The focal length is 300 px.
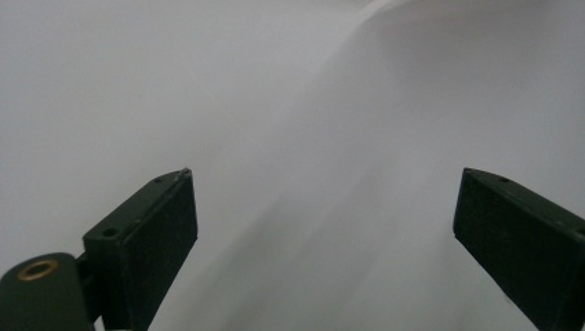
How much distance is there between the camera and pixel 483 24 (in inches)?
7.41

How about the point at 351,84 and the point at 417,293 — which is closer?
the point at 417,293

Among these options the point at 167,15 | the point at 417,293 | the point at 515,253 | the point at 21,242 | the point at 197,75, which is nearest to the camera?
the point at 515,253

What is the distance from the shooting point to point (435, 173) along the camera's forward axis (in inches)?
5.56

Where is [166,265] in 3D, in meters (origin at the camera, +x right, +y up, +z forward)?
(-0.032, -0.026, 0.076)

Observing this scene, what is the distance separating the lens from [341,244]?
5.04 inches

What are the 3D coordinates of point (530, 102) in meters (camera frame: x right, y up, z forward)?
(0.125, 0.033, 0.156)

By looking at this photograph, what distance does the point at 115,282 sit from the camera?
6.0 centimetres

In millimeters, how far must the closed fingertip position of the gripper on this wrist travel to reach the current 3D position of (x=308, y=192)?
28

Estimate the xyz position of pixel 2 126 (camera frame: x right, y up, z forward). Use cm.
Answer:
(-16.9, 2.3, 17.3)

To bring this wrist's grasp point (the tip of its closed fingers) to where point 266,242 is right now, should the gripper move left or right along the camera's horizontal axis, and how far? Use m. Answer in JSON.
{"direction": "left", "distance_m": 0.021}

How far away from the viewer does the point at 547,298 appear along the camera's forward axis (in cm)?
6.7

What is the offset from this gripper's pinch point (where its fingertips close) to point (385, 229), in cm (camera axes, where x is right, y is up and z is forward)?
(3.1, -2.0, 1.6)

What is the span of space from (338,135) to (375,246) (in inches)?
2.29

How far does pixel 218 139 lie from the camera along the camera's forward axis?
0.521 feet

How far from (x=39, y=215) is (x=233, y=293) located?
10.5 cm

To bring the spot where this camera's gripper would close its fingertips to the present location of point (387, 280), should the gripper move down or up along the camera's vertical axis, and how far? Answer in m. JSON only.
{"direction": "down", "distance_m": 0.039}

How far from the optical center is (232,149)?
155 millimetres

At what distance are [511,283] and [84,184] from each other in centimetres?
18.0

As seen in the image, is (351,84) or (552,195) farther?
(351,84)

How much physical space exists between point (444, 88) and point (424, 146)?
4.2 cm

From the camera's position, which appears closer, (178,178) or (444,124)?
(178,178)

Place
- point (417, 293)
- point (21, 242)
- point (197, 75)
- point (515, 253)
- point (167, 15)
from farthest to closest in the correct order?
point (167, 15), point (197, 75), point (21, 242), point (417, 293), point (515, 253)

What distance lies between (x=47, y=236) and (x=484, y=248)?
178 millimetres

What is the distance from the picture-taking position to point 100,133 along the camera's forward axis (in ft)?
0.546

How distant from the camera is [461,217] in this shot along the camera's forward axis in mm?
94

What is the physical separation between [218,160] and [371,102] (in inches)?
3.45
